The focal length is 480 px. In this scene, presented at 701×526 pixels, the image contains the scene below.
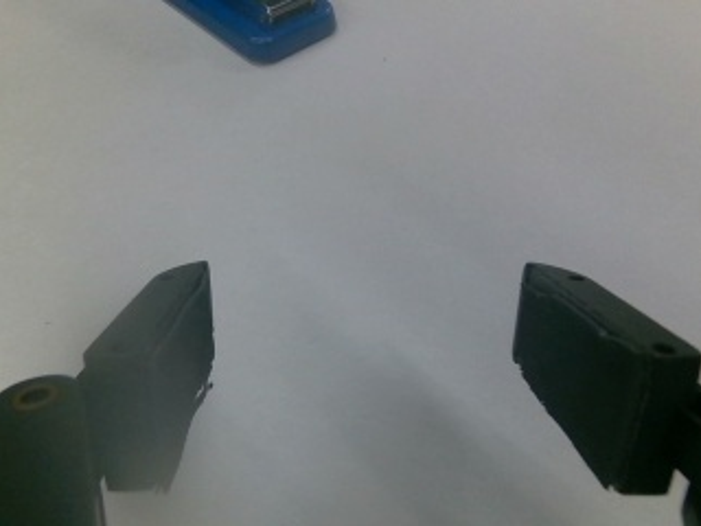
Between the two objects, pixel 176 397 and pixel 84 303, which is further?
pixel 84 303

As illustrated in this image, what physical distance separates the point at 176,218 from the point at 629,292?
0.154 m

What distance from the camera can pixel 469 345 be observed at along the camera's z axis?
0.146 m

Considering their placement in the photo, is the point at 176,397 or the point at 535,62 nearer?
the point at 176,397

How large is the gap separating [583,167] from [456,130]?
50 millimetres

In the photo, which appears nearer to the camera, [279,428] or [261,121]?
[279,428]

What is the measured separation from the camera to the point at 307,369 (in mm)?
138

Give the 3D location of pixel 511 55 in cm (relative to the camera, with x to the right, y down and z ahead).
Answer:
(7.4, -9.6, 22.4)

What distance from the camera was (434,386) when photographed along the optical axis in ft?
0.453

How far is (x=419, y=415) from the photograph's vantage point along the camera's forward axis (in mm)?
134

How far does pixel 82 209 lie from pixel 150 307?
0.112 meters

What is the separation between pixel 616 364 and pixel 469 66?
179 mm

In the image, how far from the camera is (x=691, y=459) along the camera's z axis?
0.223 ft

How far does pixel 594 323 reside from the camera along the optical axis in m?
0.077

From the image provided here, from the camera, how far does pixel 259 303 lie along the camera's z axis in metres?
0.149

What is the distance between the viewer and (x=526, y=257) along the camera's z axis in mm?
164

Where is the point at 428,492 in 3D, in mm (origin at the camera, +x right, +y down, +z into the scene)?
(20, 59, 123)

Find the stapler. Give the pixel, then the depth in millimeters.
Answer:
[261, 25], 206 millimeters
